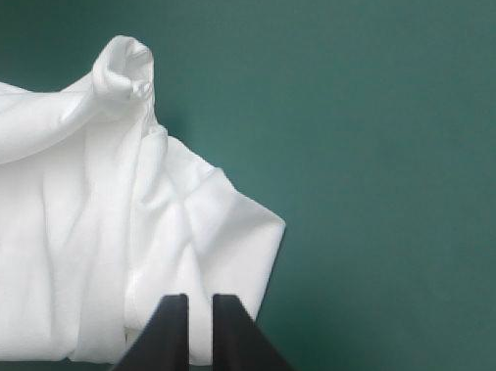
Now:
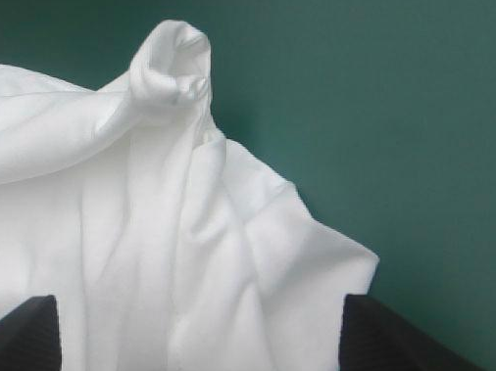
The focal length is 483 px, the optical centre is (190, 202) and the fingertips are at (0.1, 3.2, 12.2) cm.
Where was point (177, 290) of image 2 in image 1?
[131, 249]
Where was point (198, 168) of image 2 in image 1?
[146, 153]
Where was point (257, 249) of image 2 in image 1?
[193, 217]
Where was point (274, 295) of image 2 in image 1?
[208, 253]
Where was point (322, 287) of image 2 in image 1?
[244, 246]
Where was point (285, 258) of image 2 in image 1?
[216, 223]
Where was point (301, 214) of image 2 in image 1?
[227, 188]
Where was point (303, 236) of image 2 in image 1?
[229, 205]
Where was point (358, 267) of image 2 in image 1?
[270, 230]
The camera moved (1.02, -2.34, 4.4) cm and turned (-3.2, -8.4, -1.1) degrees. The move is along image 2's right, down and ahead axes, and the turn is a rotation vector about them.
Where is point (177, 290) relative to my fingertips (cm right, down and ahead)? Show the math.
Match in image 1: (131, 249)
Lens distortion: small
With the camera's turn undone = (131, 249) rotated by (3.2, 8.4, 1.1) degrees = (202, 221)
Disparity in y = 221 − 290 = -69 px
Pixels from centre = 221 − 202 = 19 px
Depth = (focal length × move down − pixels from centre × move ahead) ÷ disparity = (483 × (-2.34) − 19 × 4.4) ÷ (-69) = (-1130.22 − 83.6) ÷ (-69) = -1213.82 ÷ (-69) = 17.6 cm
Right of the camera = (x − centre x) × depth ÷ focal length = (177 − 190) × 17.6 ÷ 483 = -0.5 cm
Down from the camera = (y − centre y) × depth ÷ focal length = (290 − 202) × 17.6 ÷ 483 = 3.2 cm
From the fingertips = (right, down, depth) − fingertips = (-0.5, 3.2, 17.6) − (0.1, 3.2, 12.2) = (-0.6, 0.0, 5.4) cm
Would closing now pinch that exact spot? no
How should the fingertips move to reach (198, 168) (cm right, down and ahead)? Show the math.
Match in image 1: (146, 153)
Lens distortion: small
With the camera's turn undone = (146, 153) rotated by (3.2, 8.4, 1.1) degrees = (218, 126)
Disparity in y = 126 − 168 = -42 px
Pixels from centre = 126 − 202 = -76 px
Depth = (focal length × move down − pixels from centre × move ahead) ÷ disparity = (483 × (-2.34) − (-76) × 4.4) ÷ (-42) = (-1130.22 − (-334.4)) ÷ (-42) = -795.82 ÷ (-42) = 18.9 cm
Right of the camera = (x − centre x) × depth ÷ focal length = (198 − 190) × 18.9 ÷ 483 = 0.3 cm
Down from the camera = (y − centre y) × depth ÷ focal length = (168 − 202) × 18.9 ÷ 483 = -1.3 cm
From the fingertips = (right, down, depth) − fingertips = (0.3, -1.3, 18.9) − (0.1, 3.2, 12.2) = (0.2, -4.5, 6.7) cm
Would closing now pinch that exact spot? no
